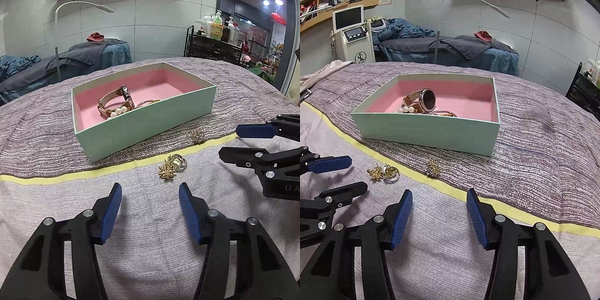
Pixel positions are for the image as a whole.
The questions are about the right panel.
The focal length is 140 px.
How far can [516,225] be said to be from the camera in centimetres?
7.2

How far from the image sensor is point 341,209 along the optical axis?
0.370 ft

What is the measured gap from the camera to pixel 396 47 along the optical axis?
112.5cm

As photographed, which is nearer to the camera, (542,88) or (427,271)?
(427,271)

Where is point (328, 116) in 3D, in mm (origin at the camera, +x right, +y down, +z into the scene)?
(-266, -79, 220)

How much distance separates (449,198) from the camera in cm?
13.2

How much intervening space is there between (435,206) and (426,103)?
164 millimetres

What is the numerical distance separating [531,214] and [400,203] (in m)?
0.124

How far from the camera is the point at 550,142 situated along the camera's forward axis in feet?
0.592

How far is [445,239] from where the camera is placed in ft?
0.339

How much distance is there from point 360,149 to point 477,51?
81.6 cm

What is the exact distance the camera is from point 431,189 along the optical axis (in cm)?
13.9

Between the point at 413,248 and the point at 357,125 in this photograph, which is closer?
the point at 413,248

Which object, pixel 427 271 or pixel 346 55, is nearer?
pixel 427 271

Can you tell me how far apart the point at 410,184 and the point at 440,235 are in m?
0.063

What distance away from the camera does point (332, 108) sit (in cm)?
23.9

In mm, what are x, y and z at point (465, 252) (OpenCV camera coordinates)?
(14, 85, 94)

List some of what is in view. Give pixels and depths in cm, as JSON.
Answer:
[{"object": "watch", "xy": [427, 100], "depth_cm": 22.4}]
